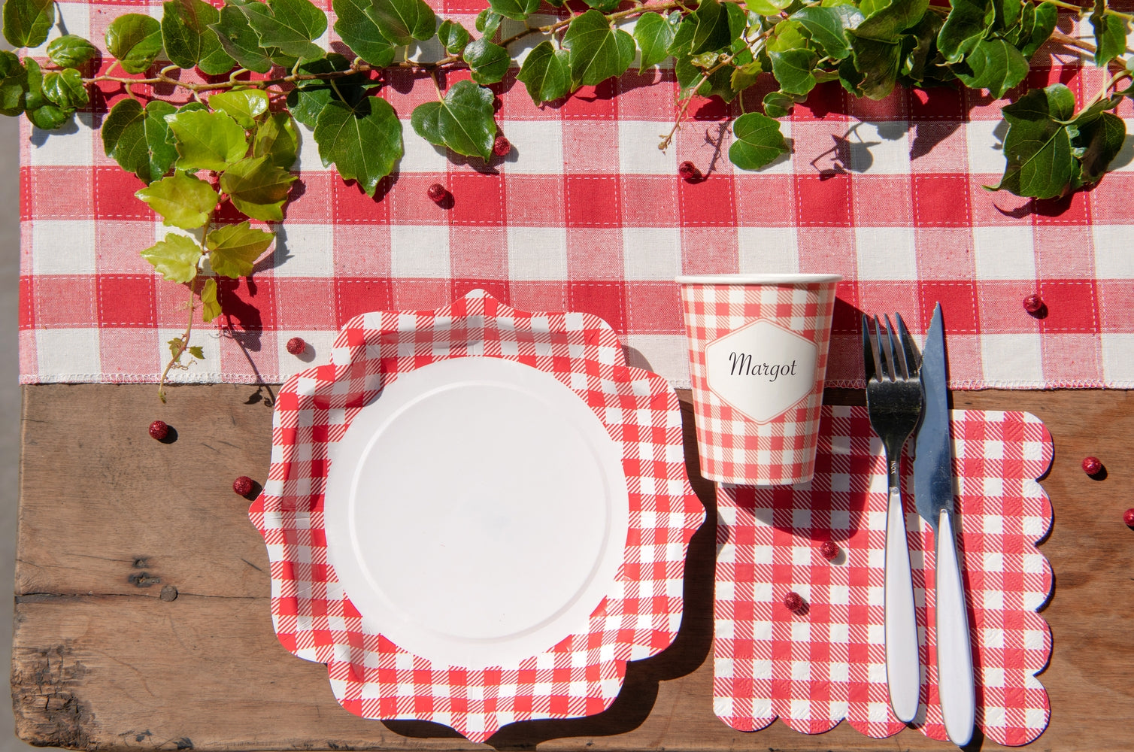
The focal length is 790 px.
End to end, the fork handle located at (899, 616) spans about 0.116 meters.
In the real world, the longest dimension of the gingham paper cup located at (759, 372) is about 0.095 meters.
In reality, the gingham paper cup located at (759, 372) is 0.061 meters wide.
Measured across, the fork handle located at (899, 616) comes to 0.013 meters.
